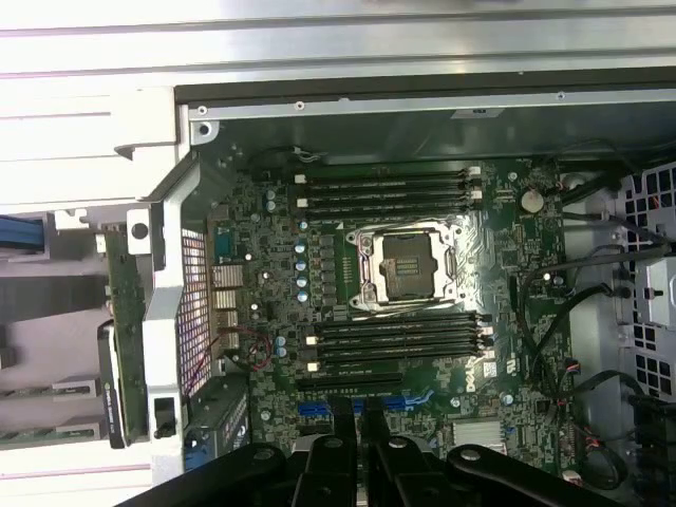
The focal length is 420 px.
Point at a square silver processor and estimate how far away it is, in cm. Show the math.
Position in the image: (407, 261)
Opposite edges: (360, 268), (456, 263)
Apparent size = sqrt((456 - 360)^2 + (268 - 263)^2) = 96 px
Real size: about 8.4 cm
Depth = focal length * real size / apparent size = 420 * 8.4 / 96 = 36.8 cm
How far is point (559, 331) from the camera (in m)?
0.364
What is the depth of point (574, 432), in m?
0.363
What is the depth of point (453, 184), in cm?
36.2
